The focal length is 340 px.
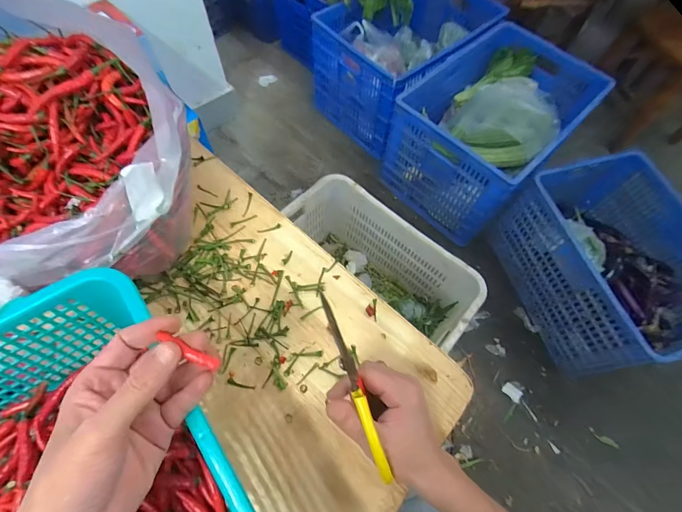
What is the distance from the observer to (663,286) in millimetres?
1104

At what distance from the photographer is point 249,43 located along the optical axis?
180.6 cm

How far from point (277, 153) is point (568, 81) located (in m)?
1.163

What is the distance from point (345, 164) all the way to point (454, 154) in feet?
2.048

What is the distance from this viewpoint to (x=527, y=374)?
1181 mm

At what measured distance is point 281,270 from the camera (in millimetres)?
455

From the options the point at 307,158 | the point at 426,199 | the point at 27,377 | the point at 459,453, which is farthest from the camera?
the point at 307,158

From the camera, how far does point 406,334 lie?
1.385 feet

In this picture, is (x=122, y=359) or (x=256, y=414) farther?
(x=256, y=414)

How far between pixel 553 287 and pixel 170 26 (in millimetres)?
1527

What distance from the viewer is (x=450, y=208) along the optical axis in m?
1.258

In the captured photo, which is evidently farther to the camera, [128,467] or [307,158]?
[307,158]

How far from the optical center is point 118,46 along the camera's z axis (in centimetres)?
39.5

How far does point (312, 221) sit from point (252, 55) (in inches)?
47.12

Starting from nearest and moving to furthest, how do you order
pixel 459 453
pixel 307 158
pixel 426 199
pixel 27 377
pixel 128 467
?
1. pixel 128 467
2. pixel 27 377
3. pixel 459 453
4. pixel 426 199
5. pixel 307 158

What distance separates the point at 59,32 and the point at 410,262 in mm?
969

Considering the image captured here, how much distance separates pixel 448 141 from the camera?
106.9 centimetres

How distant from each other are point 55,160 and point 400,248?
90.6cm

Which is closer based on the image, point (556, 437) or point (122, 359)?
point (122, 359)

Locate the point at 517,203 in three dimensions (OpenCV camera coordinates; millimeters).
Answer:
(601, -177, 1170)

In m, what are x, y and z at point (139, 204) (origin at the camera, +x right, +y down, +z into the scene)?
(-0.209, -0.054, 0.357)

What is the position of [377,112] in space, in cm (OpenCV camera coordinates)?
(14.4, -56.1, 134.8)

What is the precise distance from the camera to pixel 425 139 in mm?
1133
